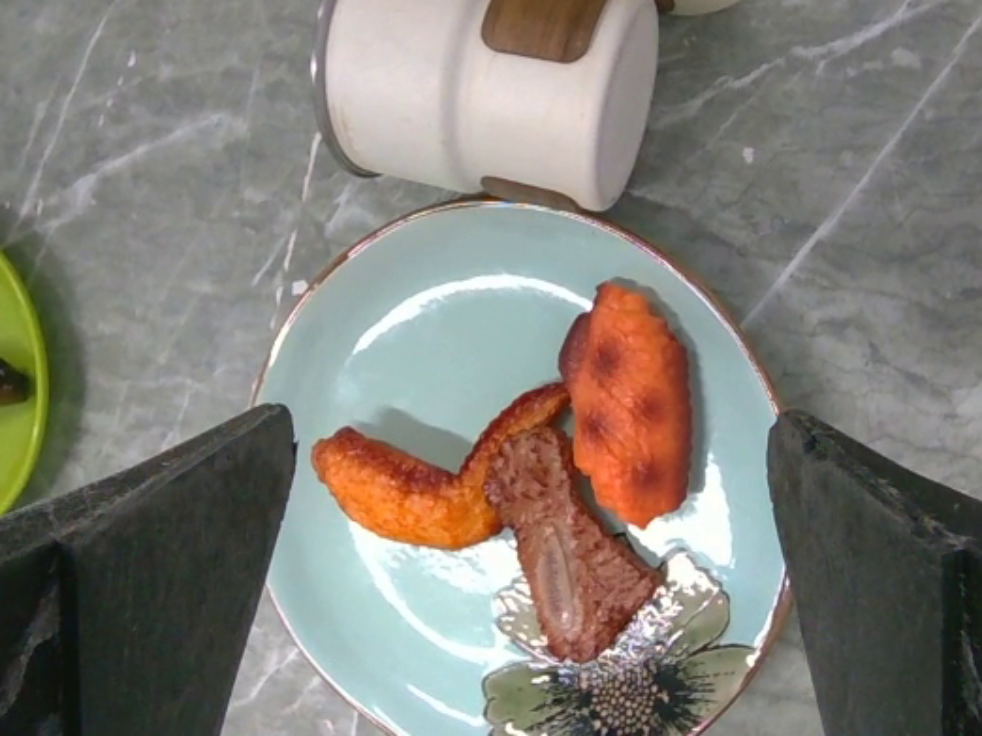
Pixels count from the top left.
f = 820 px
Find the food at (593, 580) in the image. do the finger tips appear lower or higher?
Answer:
Higher.
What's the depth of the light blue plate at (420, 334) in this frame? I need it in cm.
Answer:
29.4 cm.
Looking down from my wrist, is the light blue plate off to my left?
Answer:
Yes.
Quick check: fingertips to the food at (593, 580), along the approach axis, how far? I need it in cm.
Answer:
2.6 cm.
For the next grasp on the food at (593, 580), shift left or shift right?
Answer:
Right.
